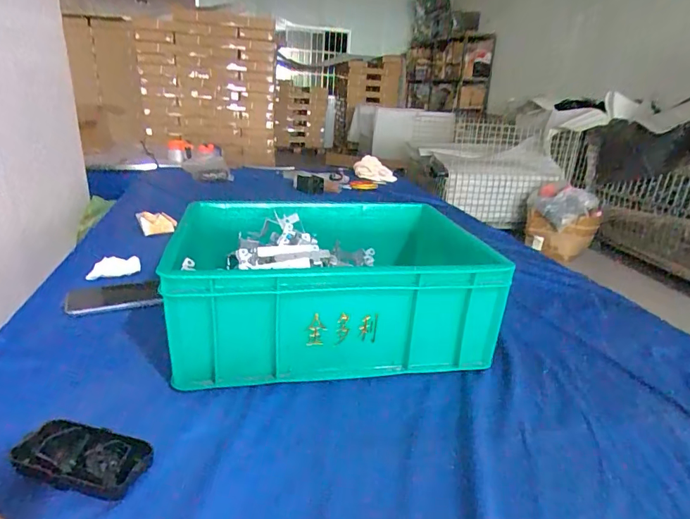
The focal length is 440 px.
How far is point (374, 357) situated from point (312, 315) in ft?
0.320

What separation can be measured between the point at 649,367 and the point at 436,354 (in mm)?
295

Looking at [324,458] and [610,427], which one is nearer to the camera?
[610,427]

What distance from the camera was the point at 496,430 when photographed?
48.1 cm

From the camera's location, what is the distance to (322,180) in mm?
1476

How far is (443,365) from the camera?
0.558 metres

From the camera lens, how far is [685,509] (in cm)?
39.7

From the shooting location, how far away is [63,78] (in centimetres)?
131.6

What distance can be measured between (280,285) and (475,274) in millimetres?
224

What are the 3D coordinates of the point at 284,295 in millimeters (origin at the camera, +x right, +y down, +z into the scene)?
(-66, 38, 475)

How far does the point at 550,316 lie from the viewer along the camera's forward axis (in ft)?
2.352

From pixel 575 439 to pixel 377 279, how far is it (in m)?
0.270

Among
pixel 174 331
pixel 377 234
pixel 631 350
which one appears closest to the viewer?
pixel 174 331

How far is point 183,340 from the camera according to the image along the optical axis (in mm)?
479

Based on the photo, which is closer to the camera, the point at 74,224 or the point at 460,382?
the point at 460,382

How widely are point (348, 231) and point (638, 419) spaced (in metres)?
0.490

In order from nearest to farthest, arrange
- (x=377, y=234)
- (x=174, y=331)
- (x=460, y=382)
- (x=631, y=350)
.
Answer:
(x=174, y=331) → (x=460, y=382) → (x=631, y=350) → (x=377, y=234)

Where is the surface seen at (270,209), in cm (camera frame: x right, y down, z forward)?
(-12.1, -8.2, 71.8)

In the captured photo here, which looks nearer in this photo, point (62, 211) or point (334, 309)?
point (334, 309)

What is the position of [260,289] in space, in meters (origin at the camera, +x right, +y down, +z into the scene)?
(-0.089, 0.032, 0.465)

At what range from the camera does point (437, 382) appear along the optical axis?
53.7 centimetres

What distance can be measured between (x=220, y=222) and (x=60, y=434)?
39.9cm

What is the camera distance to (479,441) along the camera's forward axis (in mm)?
476
